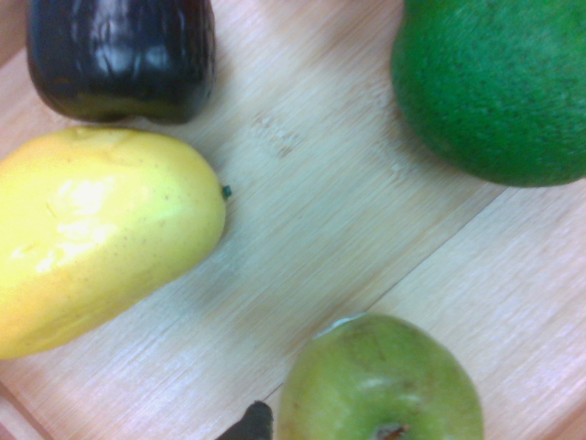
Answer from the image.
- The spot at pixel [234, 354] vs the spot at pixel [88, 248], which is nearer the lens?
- the spot at pixel [88, 248]
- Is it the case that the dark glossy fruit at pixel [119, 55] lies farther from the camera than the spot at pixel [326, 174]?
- no
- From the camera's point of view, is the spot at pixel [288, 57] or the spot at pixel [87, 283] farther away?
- the spot at pixel [288, 57]
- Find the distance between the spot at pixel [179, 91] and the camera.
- approx. 18.0 centimetres
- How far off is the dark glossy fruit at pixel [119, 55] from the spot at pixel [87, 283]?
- approx. 7.1 centimetres
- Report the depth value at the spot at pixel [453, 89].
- approx. 17.2 centimetres
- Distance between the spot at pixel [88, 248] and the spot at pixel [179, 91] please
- approx. 5.7 centimetres
